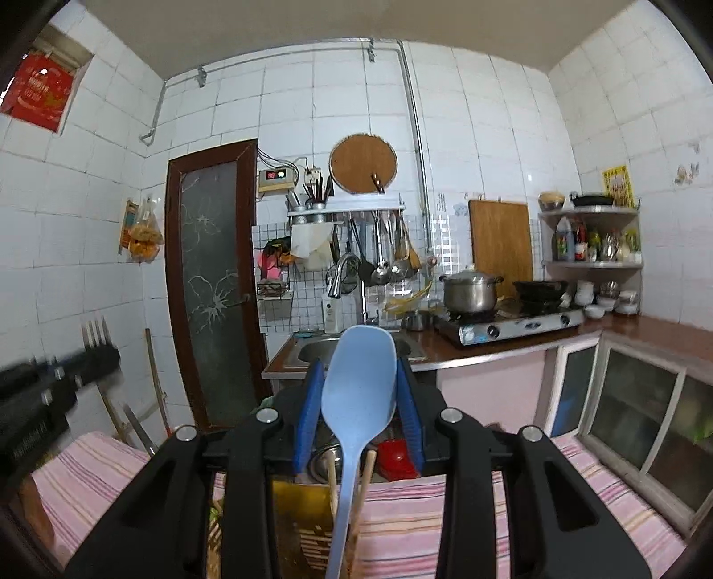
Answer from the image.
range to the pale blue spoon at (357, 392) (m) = 0.1
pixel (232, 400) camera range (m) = 1.5
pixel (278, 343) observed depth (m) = 1.5
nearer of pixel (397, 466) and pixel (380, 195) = pixel (397, 466)
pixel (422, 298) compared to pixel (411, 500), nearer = pixel (411, 500)
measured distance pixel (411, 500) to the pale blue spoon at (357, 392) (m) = 0.3
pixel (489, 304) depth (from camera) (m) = 1.1
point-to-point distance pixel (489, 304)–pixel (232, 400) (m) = 1.6
